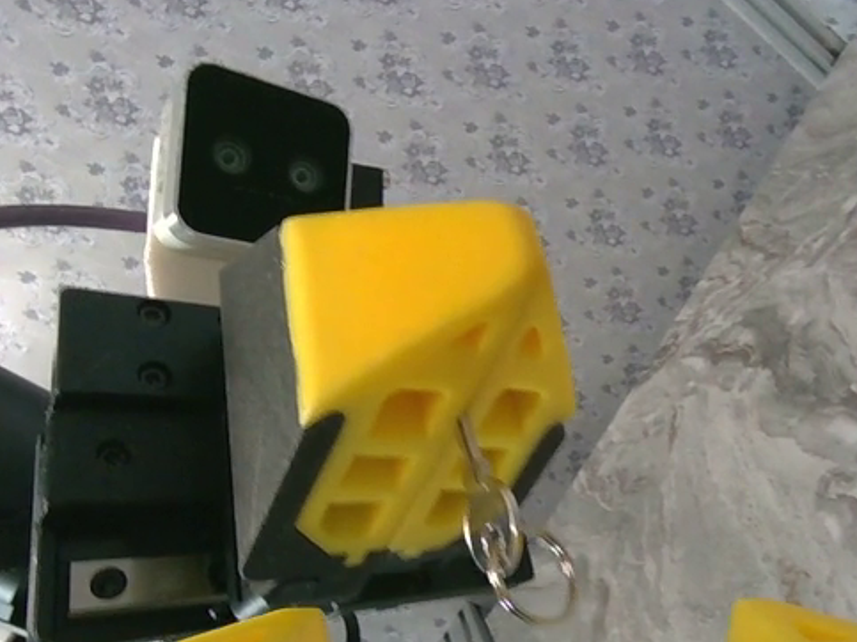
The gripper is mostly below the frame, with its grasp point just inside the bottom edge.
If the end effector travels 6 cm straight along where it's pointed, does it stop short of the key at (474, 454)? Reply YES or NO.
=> NO
